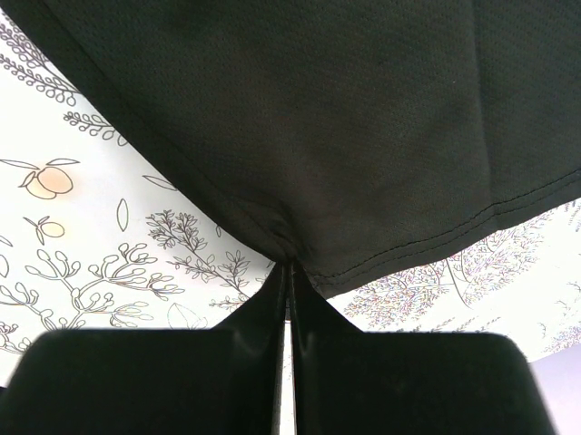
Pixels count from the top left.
Relative to the camera, the point at (356, 115) sits at a depth of 0.109 meters.
Looking through the camera, the point at (231, 141) is about 0.106 meters away.
From where the picture was taken, the point at (32, 288) is about 0.131 meters away.
The distance from the camera to the point at (43, 176) is 0.103 meters.
The point at (43, 176) lies at a distance from the point at (231, 141) of about 0.056 meters.
The range from the camera to the point at (242, 257) is 0.142 meters.
When the point at (75, 277) and the point at (14, 130) are compared by distance to the camera, the closer is the point at (14, 130).
